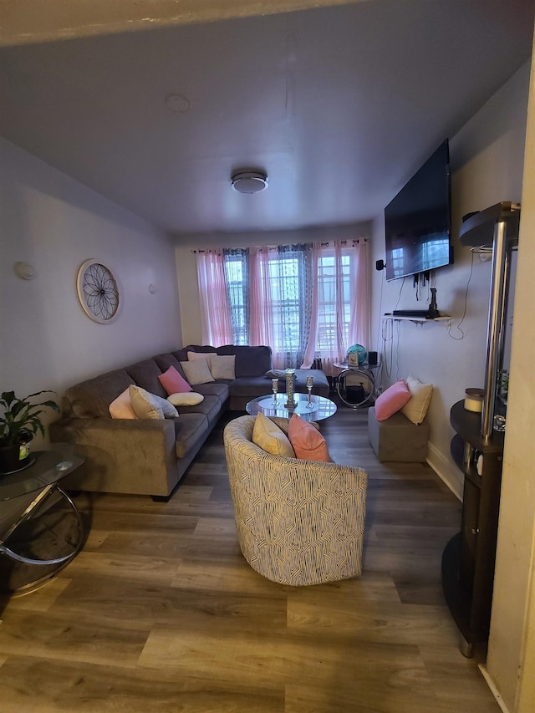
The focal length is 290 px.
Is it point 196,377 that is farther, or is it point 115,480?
point 196,377

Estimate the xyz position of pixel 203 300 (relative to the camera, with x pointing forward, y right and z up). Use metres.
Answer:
(4.66, -1.04, 0.91)

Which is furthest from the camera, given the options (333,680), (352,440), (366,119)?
(352,440)

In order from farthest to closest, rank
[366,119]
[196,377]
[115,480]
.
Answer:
[196,377], [115,480], [366,119]

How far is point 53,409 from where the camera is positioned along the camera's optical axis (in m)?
2.25

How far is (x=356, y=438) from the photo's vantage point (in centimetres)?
305

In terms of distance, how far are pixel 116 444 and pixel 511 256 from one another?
2679 millimetres

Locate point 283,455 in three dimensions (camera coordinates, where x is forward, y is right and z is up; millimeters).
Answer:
(1475, 84, -506)

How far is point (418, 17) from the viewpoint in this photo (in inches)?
45.7

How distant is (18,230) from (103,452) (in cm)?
169

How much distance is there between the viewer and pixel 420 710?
1025 millimetres

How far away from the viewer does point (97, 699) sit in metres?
1.08

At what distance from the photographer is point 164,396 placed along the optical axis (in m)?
3.20

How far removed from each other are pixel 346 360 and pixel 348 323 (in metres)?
0.62

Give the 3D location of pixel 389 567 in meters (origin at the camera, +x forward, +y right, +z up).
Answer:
(1.57, 0.67, -1.15)

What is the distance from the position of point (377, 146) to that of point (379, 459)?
2.53 m

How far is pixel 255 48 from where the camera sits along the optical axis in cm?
128

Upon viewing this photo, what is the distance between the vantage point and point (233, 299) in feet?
15.1

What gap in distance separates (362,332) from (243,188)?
2794 millimetres

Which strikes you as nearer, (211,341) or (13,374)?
(13,374)

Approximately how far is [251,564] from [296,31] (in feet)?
8.29

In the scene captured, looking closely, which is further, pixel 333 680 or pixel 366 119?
pixel 366 119

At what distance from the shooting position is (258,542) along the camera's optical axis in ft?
4.81
